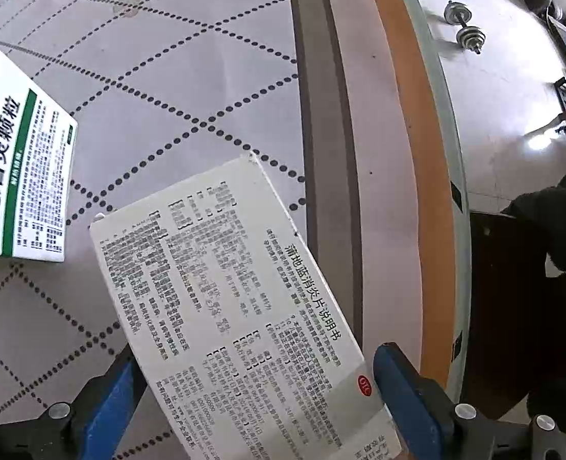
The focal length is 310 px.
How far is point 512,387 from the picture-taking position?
0.50 meters

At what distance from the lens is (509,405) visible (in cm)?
49.7

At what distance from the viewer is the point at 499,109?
1112 mm

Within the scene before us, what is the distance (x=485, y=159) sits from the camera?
1038 mm

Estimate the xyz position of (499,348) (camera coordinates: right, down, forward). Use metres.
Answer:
(0.452, 0.233, 0.505)

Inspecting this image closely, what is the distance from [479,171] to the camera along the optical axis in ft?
3.35

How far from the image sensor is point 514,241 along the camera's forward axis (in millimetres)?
546

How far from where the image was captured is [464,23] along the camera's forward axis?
1.10 m

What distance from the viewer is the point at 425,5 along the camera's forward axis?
1.16 metres

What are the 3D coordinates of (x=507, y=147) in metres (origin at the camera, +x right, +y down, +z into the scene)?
(0.961, -0.370, 1.070)

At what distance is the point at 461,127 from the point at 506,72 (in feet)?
2.10

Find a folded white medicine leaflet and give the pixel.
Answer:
[239, 322]
